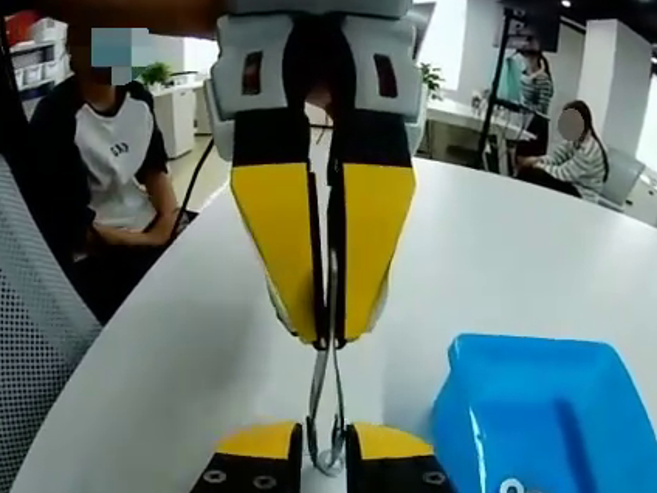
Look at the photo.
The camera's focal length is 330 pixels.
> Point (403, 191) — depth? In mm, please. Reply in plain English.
In camera coordinates, point (403, 191) has a depth of 88 millimetres.
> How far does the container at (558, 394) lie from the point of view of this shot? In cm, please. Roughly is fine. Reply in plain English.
Measured from the camera, the container at (558, 394) is 16 centimetres away.
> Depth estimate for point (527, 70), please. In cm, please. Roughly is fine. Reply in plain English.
The z-distance from the camera to point (527, 70) is 141 centimetres.
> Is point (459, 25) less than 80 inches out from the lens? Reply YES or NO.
NO
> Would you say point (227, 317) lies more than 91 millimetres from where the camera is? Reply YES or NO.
YES
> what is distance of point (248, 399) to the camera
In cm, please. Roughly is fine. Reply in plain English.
Point (248, 399) lies at roughly 16 centimetres from the camera.
